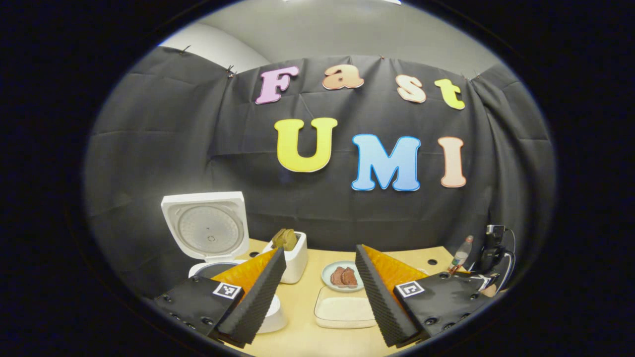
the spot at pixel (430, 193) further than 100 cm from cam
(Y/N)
N.

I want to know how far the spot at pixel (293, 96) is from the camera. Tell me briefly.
Its depth is about 82.8 cm.

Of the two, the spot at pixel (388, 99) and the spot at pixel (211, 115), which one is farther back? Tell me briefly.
The farther one is the spot at pixel (211, 115).

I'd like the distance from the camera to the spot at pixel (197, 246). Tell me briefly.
Maybe 35.0 cm.

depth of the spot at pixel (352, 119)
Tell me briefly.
About 76.3 cm.

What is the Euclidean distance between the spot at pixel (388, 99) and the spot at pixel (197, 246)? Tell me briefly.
Best guess: 111.2 cm.

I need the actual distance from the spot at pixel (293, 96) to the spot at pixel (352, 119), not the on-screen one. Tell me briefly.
40.3 cm

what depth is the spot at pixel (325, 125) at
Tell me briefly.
Roughly 78.9 cm.

